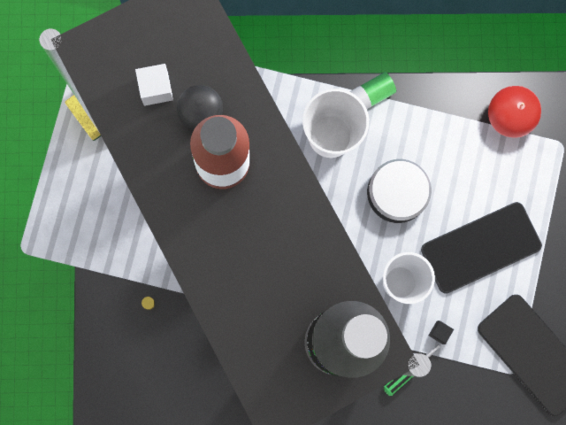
[INFO] range to the can near (399, 190) (feet): 4.4
[INFO] distance camera to the phone near (481, 247) (feet): 4.5
[INFO] more distant: the battery near (375, 89) or the spot at pixel (49, 50): battery near (375, 89)
[INFO] the spot at pixel (158, 109) z-depth (feet): 3.1
